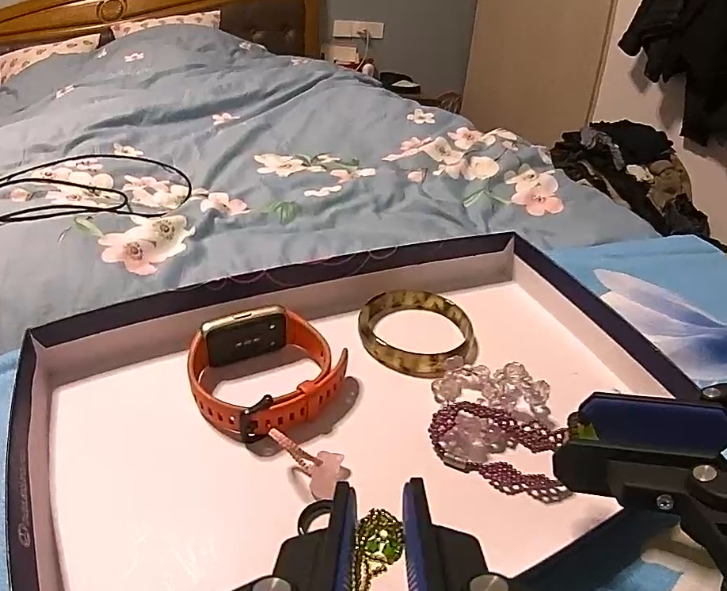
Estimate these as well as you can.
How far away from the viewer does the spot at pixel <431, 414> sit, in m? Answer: 0.214
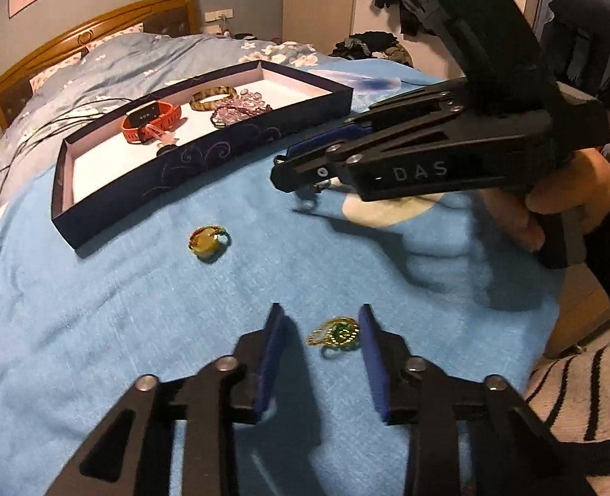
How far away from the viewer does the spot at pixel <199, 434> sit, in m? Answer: 0.051
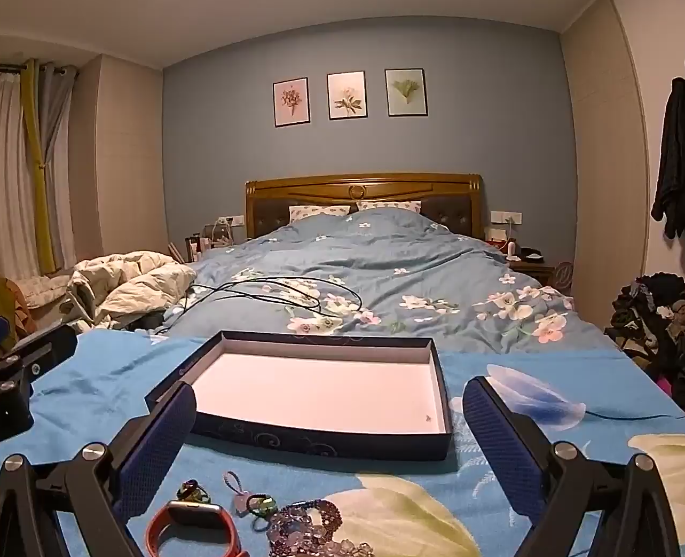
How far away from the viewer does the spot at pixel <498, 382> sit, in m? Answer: 0.349
